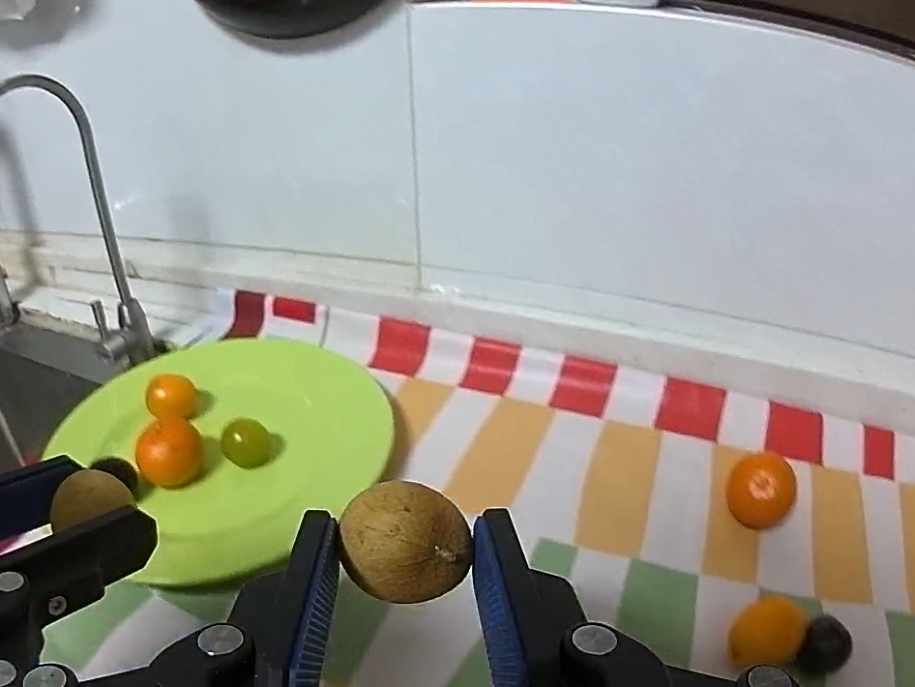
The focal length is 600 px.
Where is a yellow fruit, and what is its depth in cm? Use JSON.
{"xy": [770, 630], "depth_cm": 19.7}
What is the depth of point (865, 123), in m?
0.246
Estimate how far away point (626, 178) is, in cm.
33.4
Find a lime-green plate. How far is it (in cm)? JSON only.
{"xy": [232, 521], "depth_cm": 29.8}
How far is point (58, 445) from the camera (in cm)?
33.3
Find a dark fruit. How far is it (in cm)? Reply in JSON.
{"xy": [829, 642], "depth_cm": 18.8}
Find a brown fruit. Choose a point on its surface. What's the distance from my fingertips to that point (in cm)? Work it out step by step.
Where the fingertips would meet: pixel (410, 532), depth ≈ 12.9 cm
Brown fruit: pixel (404, 547), depth ≈ 10.8 cm
Forward = object depth - fingertip depth = 10.8 - 12.9 = -2.1 cm
Right of the fingertips ≈ -0.1 cm
Down from the fingertips ≈ -0.3 cm
Total distance = √(forward² + right² + down²) = √((-2.1)² + (-0.1)² + (-0.3)²) = 2.1 cm
